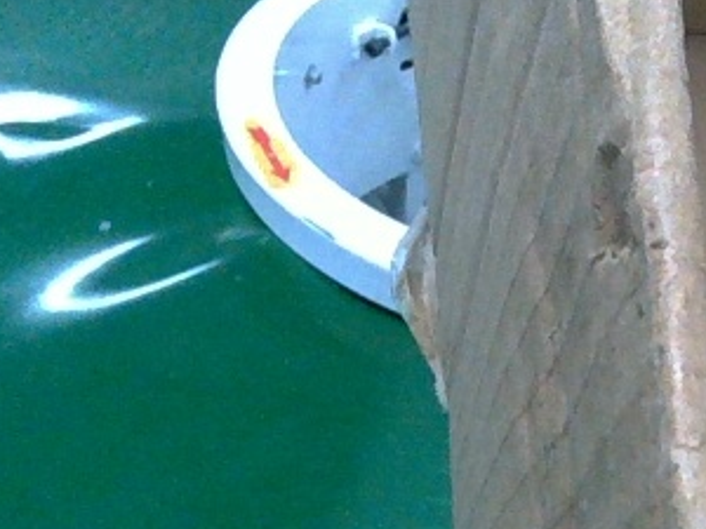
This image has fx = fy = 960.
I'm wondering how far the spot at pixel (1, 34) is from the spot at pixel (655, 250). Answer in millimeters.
approximately 852 mm
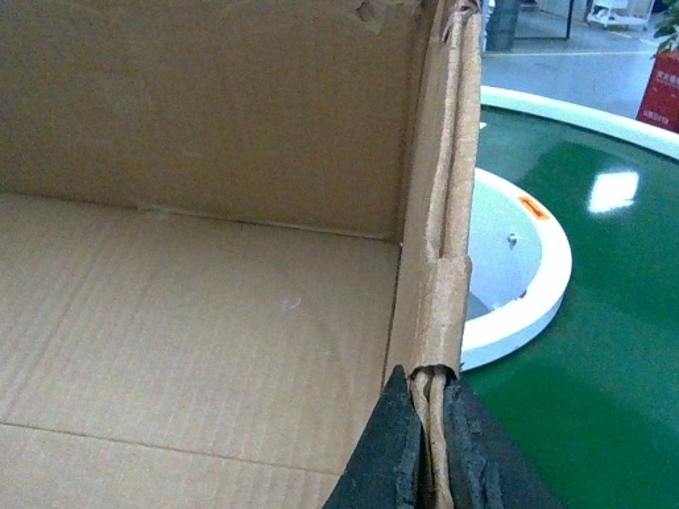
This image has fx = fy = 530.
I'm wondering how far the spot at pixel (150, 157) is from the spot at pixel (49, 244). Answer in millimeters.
approximately 93 mm
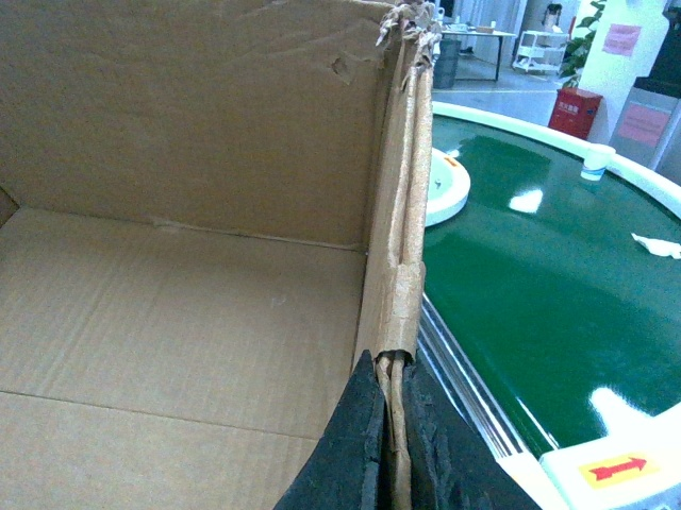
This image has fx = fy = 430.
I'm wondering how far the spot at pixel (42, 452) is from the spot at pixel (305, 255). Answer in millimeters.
approximately 207 mm
